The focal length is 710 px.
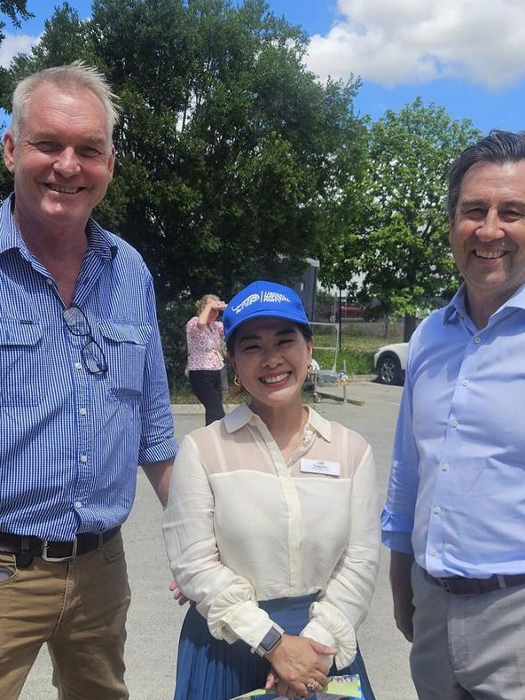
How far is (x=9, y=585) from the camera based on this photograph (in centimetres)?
203

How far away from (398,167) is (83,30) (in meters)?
16.7

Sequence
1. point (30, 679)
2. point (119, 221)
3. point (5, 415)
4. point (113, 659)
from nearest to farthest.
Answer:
point (5, 415)
point (113, 659)
point (30, 679)
point (119, 221)

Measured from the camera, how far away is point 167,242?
1397 centimetres

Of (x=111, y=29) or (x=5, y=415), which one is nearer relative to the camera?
(x=5, y=415)

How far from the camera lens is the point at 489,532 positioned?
1970 millimetres

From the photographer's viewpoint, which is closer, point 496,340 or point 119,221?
point 496,340

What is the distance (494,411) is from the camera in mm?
1996

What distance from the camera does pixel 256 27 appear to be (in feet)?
45.8

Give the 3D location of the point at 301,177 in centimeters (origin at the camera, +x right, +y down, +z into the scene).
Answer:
(73, -328, 1346)

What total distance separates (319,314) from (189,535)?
21.1 m

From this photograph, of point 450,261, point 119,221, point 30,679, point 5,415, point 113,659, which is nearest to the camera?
point 5,415

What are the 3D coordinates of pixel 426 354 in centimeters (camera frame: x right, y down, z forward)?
(53, 2, 231)

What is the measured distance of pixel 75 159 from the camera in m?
2.15

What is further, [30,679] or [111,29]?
[111,29]

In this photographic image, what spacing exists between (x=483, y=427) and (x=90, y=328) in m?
1.22

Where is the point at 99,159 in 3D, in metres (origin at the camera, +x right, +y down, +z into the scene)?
(-0.52, -0.60, 2.23)

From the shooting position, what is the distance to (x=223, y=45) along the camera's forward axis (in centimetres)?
1331

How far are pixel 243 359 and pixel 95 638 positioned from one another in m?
1.06

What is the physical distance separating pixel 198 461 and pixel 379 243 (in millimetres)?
25603

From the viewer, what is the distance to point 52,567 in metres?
2.12

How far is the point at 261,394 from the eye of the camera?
2.12 meters

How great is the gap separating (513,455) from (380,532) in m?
0.46
